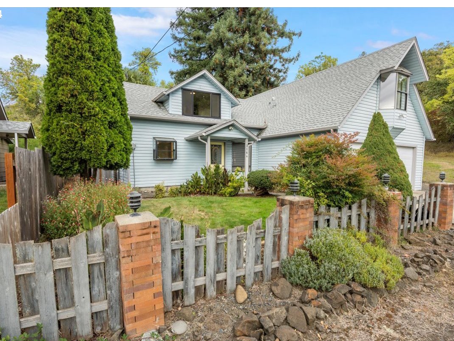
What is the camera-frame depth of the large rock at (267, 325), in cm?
250.4
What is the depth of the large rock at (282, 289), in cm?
322.1
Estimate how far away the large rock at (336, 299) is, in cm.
305.9
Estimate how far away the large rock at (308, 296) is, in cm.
309.2
